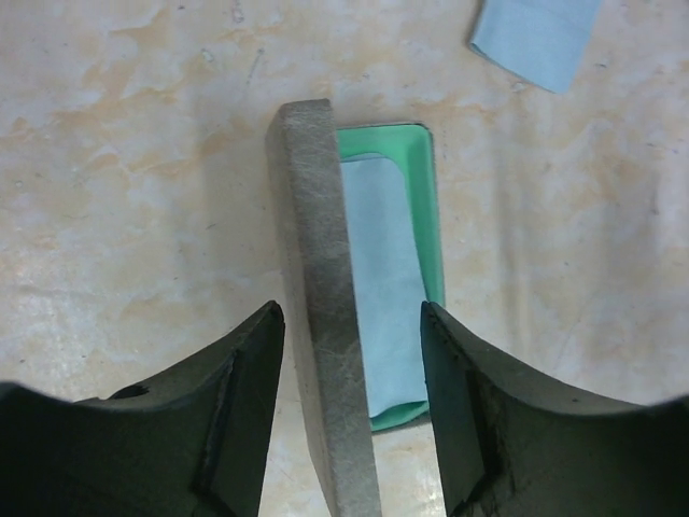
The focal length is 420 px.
fingertips—the light-blue cloth @ 536,38 distance? No need to be exact. About 20 cm.
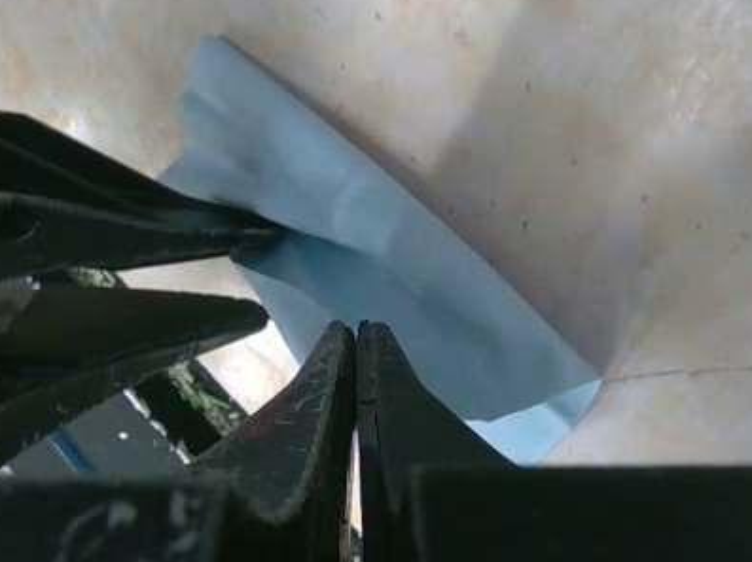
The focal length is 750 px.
fingertips—the light-blue cloth @ 370,256 distance? No need to be exact. About 4 cm.
